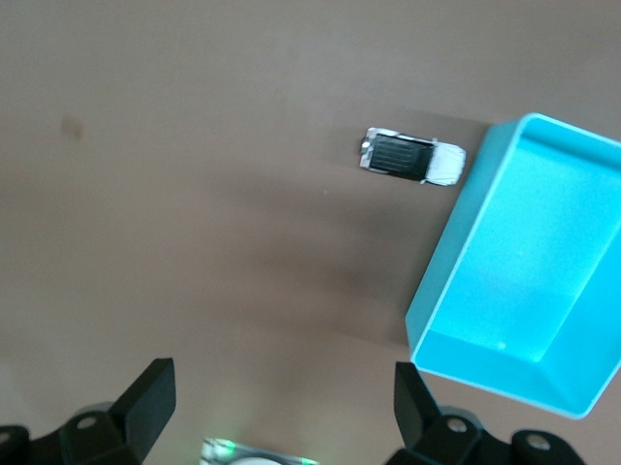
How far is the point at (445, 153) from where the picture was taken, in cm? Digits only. 46.9
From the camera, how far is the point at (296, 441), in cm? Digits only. 62.6
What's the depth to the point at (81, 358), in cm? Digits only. 60.3
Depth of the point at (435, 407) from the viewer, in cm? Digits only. 11.7
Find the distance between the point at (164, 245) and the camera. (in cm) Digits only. 54.0
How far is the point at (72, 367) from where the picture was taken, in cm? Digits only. 60.8
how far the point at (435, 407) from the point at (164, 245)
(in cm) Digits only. 49.4
